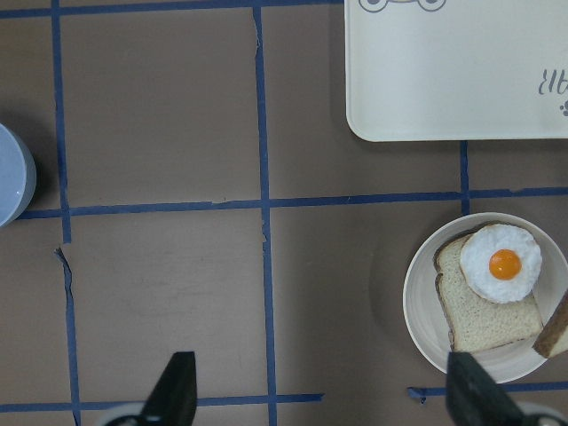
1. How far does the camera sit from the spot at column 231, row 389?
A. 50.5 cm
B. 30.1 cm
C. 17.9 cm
A. 50.5 cm
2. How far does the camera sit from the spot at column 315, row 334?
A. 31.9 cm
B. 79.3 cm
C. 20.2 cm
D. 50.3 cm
D. 50.3 cm
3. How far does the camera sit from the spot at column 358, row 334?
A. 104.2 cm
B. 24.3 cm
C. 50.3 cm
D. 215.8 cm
C. 50.3 cm
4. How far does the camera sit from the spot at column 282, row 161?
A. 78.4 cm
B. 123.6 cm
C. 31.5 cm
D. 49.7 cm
D. 49.7 cm
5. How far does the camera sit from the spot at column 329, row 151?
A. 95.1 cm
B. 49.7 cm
B. 49.7 cm
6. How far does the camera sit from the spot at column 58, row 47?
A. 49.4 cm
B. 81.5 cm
A. 49.4 cm
